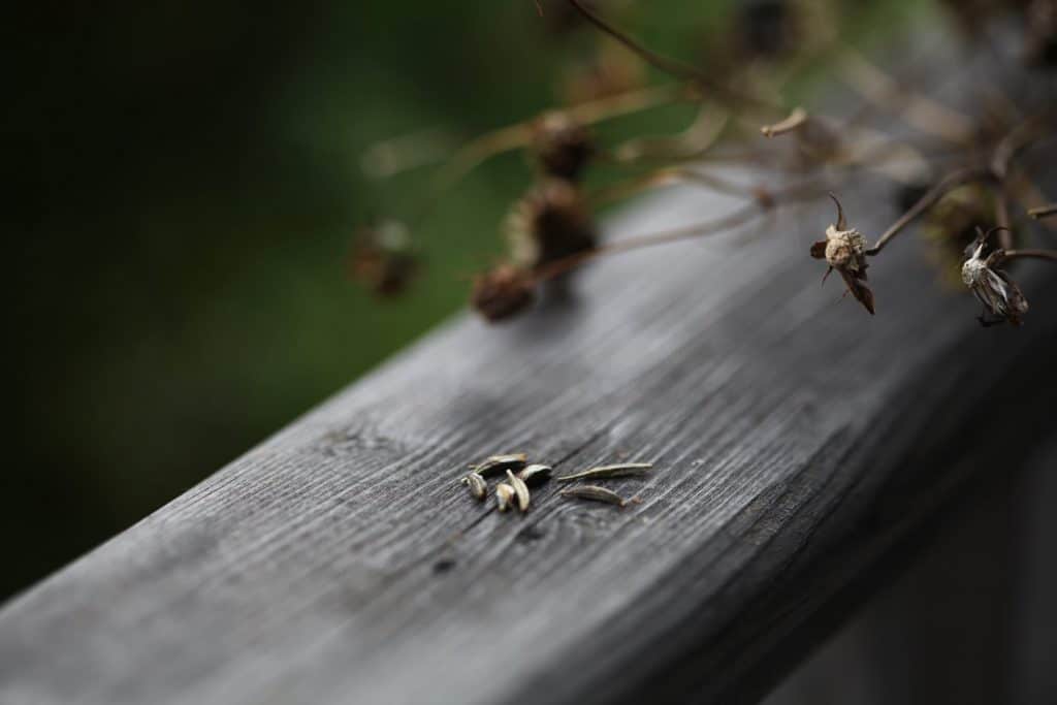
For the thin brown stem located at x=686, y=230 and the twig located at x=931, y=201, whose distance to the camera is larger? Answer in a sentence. Comparing the thin brown stem located at x=686, y=230 with the twig located at x=931, y=201, the object at greater depth is the thin brown stem.
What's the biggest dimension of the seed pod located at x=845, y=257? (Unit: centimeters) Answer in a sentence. The maximum extent of the seed pod located at x=845, y=257 is roughly 1.3 cm.
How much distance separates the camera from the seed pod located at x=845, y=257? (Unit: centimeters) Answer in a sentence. The seed pod located at x=845, y=257 is at a depth of 16.1 cm.
